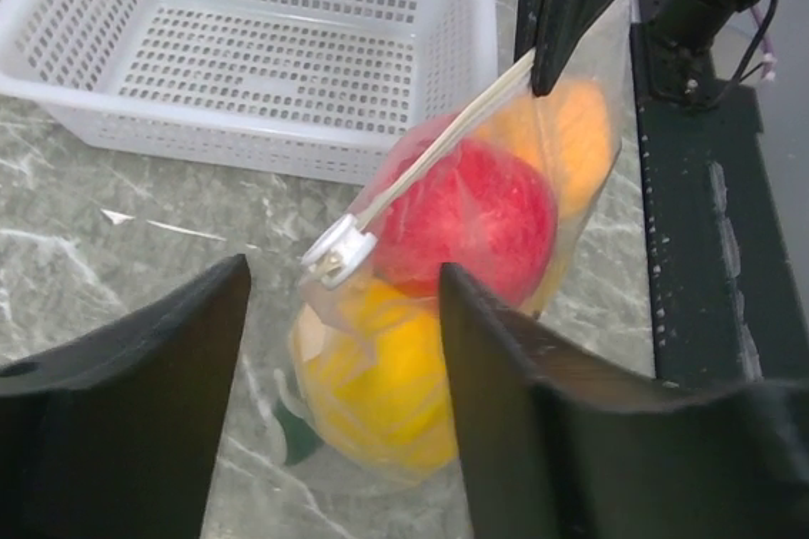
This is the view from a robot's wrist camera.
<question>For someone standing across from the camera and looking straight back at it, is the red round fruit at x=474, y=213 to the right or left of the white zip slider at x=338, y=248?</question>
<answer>left</answer>
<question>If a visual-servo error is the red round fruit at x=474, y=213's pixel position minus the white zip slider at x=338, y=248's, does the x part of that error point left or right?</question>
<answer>right</answer>
